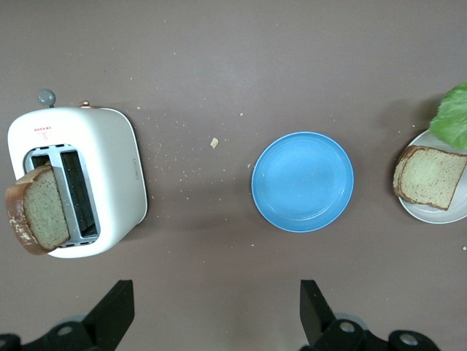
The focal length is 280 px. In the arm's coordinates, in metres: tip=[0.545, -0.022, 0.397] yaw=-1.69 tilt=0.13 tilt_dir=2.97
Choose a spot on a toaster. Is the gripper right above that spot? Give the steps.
Toaster: pixel (88, 144)
Going straight down, the gripper lands at: (231, 165)
Offset right in the image ≈ -0.196 m
Offset up in the image ≈ 0.061 m
Image right, in the arm's axes = (cos(yaw), sin(yaw)) = (cos(-1.69), sin(-1.69)) = (-0.119, -0.993)
Image up, in the arm's axes = (-sin(yaw), cos(yaw)) = (0.993, -0.119)
Move = offset right × image right + offset up × image up = -0.196 × (-0.119, -0.993) + 0.061 × (0.993, -0.119) = (0.084, 0.187) m
Goal = tip + move = (0.545, -0.022) + (0.084, 0.187) = (0.629, 0.165) m
Length of the move = √(0.084² + 0.187²) = 0.205 m
Lined up (within 0.02 m)? 0.205 ≥ 0.02, so no
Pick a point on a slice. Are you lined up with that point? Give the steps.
Slice: pixel (34, 208)
Going straight down, the gripper lands at: (231, 165)
Offset right in the image ≈ -0.244 m
Offset up in the image ≈ -0.012 m
Image right, in the arm's axes = (cos(yaw), sin(yaw)) = (cos(-1.69), sin(-1.69)) = (-0.119, -0.993)
Image up, in the arm's axes = (-sin(yaw), cos(yaw)) = (0.993, -0.119)
Move = offset right × image right + offset up × image up = -0.244 × (-0.119, -0.993) + (-0.012) × (0.993, -0.119) = (0.017, 0.244) m
Goal = tip + move = (0.545, -0.022) + (0.017, 0.244) = (0.562, 0.222) m
Length of the move = √(0.017² + 0.244²) = 0.245 m
Lined up (within 0.02 m)? 0.245 ≥ 0.02, so no
